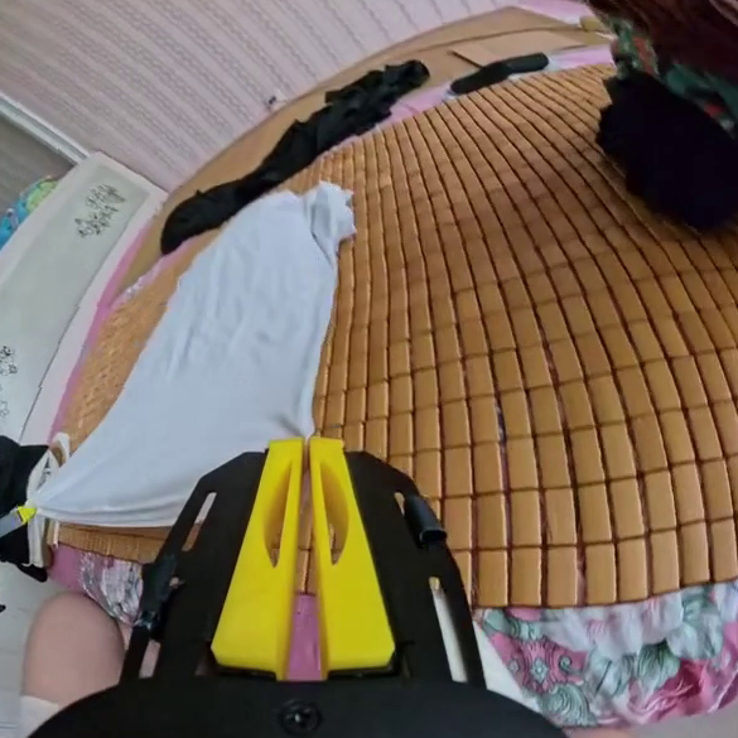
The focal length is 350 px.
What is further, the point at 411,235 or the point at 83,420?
the point at 83,420

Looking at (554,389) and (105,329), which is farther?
(105,329)

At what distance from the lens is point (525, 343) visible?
0.995 ft

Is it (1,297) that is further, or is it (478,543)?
(1,297)

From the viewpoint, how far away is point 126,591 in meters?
0.371

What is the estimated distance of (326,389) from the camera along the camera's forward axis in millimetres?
388

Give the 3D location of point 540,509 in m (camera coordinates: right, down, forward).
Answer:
(0.127, 0.093, 0.228)

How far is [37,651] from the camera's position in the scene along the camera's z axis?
0.843ft

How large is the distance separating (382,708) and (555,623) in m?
0.224

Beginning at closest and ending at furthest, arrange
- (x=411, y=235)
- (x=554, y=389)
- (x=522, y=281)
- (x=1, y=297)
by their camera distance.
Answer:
(x=554, y=389)
(x=522, y=281)
(x=411, y=235)
(x=1, y=297)

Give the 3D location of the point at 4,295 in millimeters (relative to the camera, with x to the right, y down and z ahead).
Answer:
(-1383, -385, 906)

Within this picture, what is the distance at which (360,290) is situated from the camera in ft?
1.486

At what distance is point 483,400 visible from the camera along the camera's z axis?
0.292 meters

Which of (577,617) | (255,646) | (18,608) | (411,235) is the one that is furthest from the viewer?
(18,608)

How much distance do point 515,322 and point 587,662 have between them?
10.91 inches

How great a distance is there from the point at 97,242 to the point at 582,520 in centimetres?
195.4

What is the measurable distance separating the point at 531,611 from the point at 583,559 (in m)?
0.050

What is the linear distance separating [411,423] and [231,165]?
1.416 metres

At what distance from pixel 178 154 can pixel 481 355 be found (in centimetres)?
208.4

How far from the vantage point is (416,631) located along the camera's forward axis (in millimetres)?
55

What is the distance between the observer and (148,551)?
1.261ft

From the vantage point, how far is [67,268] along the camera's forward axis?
118.0cm

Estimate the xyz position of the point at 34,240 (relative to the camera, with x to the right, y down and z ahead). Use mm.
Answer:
(-1405, -668, 1072)
